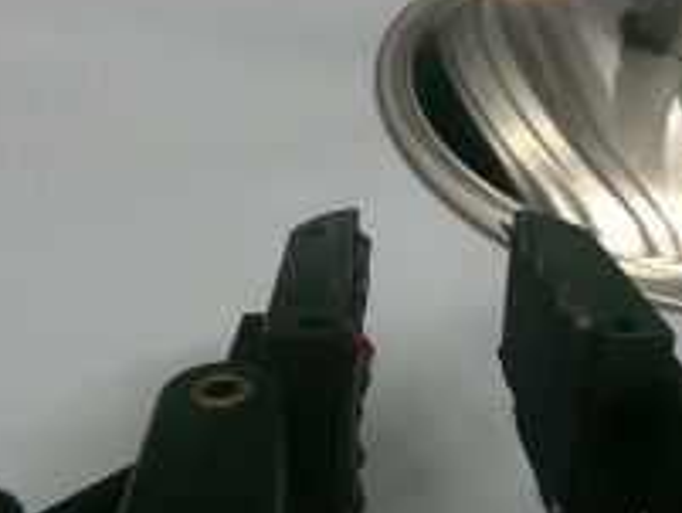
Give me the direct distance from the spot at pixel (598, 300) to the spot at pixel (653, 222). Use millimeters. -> It comes to 98 millimeters.
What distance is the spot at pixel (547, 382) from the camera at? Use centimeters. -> Its depth is about 8.4 centimeters.
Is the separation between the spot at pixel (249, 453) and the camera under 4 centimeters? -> no
